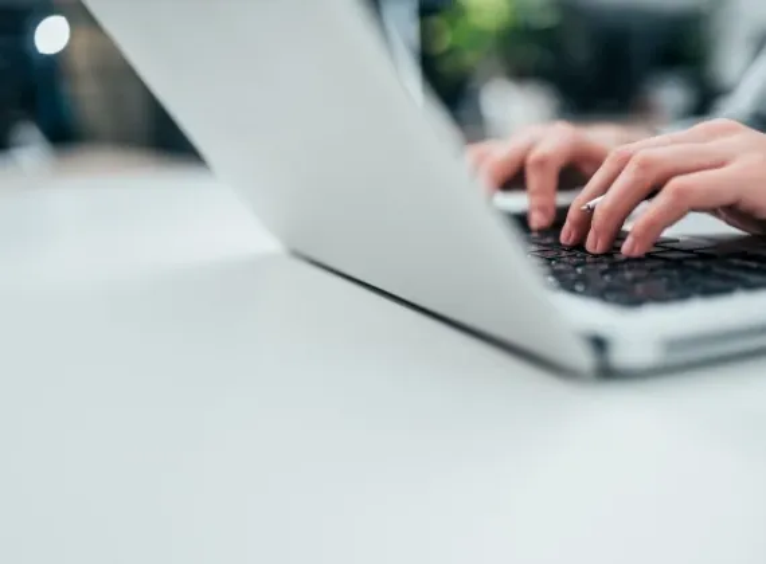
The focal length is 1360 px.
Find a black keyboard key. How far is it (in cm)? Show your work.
Pixel: (686, 245)
Edges: (657, 245), (714, 245)
Apparent span = 714 - 657 = 57 px
Actual span ≈ 2.4 cm
Distance = focal length × actual span / apparent span = 1360 × 2.4 / 57 = 57.3 cm
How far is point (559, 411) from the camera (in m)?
0.446
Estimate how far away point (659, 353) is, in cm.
45.4
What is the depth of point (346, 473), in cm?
41.5
